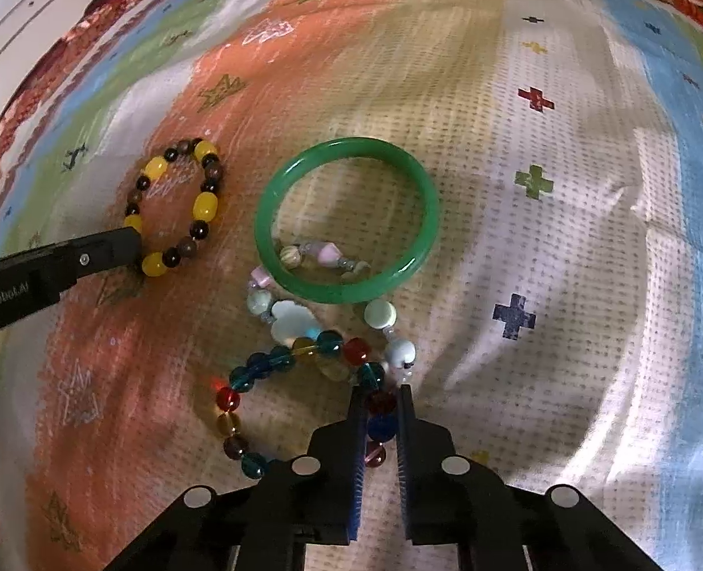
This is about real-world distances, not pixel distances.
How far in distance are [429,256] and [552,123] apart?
96 millimetres

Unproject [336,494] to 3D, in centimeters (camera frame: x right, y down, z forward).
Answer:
(-0.4, 4.6, 6.8)

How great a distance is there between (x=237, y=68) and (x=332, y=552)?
0.28 m

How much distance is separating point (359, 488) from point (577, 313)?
0.311 ft

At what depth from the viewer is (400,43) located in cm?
18.1

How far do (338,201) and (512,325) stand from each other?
0.08m

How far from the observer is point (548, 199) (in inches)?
4.82

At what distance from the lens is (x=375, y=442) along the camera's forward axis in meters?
0.11

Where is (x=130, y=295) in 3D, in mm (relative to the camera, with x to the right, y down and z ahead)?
(-112, 3, 152)

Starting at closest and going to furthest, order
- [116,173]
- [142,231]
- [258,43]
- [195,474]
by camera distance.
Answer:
[195,474] < [142,231] < [116,173] < [258,43]

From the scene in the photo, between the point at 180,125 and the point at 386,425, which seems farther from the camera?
the point at 180,125

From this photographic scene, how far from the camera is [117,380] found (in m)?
0.14

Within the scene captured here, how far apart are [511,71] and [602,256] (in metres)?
0.12

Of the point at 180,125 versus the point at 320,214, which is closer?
the point at 320,214

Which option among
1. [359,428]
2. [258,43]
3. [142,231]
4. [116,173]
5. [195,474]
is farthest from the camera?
[258,43]

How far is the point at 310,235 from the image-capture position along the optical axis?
0.461 feet

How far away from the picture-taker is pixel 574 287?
0.360 feet

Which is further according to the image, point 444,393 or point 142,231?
point 142,231

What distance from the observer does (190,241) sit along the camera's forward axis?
5.96 inches

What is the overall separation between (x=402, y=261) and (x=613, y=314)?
0.08 m

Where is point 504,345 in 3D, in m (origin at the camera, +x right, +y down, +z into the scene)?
(0.052, 0.020, 0.110)

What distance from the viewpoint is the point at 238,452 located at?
11.4 cm
